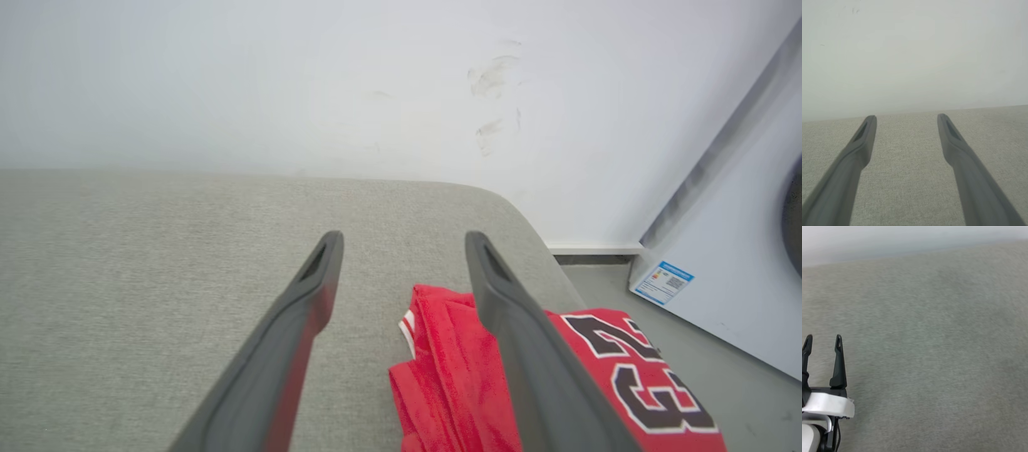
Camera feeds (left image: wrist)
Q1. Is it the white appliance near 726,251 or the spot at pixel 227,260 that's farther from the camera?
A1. the white appliance near 726,251

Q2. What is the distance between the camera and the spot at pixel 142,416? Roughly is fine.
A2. 17 cm

